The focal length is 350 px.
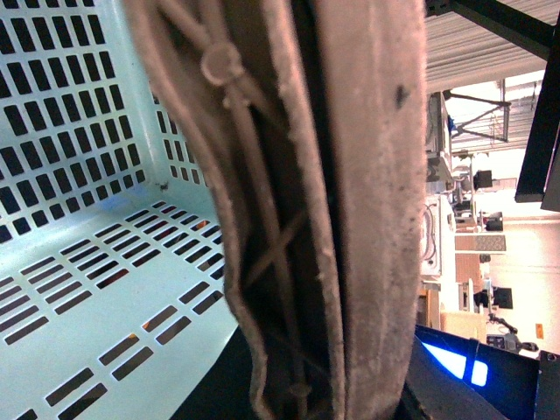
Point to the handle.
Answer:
[350,174]

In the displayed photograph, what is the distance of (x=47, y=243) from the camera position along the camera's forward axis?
12.02 inches

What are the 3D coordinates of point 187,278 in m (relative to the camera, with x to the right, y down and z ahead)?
(-0.071, 0.050, 0.268)

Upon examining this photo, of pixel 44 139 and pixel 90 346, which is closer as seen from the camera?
pixel 90 346

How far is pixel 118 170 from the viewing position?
0.335 meters

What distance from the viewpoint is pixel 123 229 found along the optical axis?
1.065ft

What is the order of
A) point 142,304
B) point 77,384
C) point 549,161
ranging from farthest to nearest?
point 549,161
point 142,304
point 77,384

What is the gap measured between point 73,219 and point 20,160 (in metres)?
0.069

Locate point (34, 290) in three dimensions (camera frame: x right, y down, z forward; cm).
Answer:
(-18.8, 5.9, 26.5)

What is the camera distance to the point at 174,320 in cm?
23.7

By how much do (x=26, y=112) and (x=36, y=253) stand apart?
0.118m

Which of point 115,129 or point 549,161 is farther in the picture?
point 549,161

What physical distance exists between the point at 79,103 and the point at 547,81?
24.07 inches

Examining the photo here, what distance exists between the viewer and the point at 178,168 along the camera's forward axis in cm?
33.6

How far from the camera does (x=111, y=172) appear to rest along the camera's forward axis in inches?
13.05

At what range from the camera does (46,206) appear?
0.299 m

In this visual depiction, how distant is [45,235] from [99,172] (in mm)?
72

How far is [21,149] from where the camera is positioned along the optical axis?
10.58 inches
